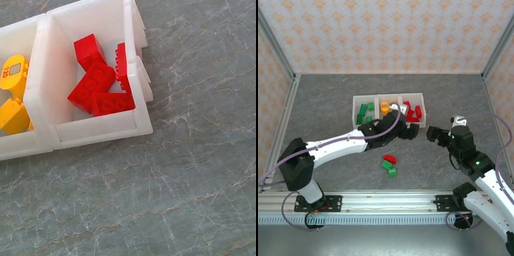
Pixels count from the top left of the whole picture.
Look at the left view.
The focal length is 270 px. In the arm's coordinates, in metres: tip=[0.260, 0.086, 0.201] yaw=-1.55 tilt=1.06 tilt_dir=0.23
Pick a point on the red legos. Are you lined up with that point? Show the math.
Red legos: at (100, 84)
Spot straight below the gripper: (205, 246)
Error right in the image ≈ -0.099 m
Error up in the image ≈ 0.183 m
Image right, in the arm's axes = (cos(yaw), sin(yaw)) = (cos(-1.55), sin(-1.55)) = (0.021, -1.000)
Image up, in the arm's axes = (-sin(yaw), cos(yaw)) = (1.000, 0.021)
Move = error right * image right + error up * image up = -0.099 * (0.021, -1.000) + 0.183 * (1.000, 0.021) = (0.181, 0.103) m
New position = tip + move = (0.260, 0.086) + (0.181, 0.103) = (0.441, 0.189) m
Length of the move = sqrt(0.181^2 + 0.103^2) = 0.208 m
Lined up (within 0.02 m)? 0.208 >= 0.02, so no
